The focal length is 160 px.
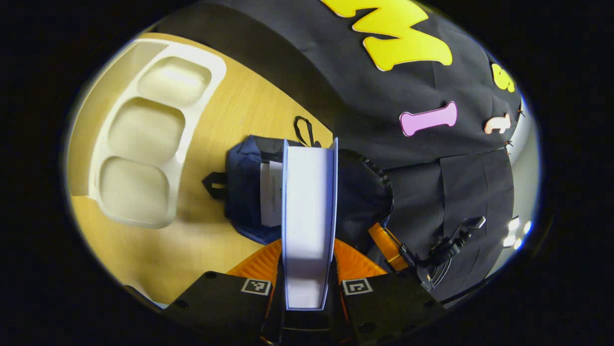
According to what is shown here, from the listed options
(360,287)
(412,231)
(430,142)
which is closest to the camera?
(360,287)

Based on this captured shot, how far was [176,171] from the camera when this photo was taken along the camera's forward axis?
125 mm

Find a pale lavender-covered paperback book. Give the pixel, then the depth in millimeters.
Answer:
(309,211), 110 millimeters

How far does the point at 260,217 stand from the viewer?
347 mm

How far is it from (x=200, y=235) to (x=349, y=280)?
12.23 inches

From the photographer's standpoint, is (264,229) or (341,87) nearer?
(264,229)

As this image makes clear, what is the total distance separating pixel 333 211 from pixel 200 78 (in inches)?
8.14

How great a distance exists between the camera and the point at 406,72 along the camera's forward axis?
1.004 feet

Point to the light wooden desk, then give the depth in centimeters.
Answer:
[191,241], 22.4 centimeters

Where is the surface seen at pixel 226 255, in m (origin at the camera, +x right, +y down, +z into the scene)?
(-0.186, 0.214, 0.283)

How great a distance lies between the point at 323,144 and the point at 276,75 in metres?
0.388

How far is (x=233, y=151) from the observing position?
0.314 meters

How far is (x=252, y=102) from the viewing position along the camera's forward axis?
391 mm

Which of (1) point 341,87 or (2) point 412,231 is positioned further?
(2) point 412,231

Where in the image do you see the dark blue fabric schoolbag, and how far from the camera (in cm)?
[245,191], 32.9 cm

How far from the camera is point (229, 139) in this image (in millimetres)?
328

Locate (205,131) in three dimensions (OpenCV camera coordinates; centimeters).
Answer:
(-21.7, -10.0, 27.5)

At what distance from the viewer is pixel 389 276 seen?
0.062m

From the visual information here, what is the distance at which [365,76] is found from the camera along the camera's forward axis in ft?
1.224

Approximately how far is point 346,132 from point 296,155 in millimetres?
674
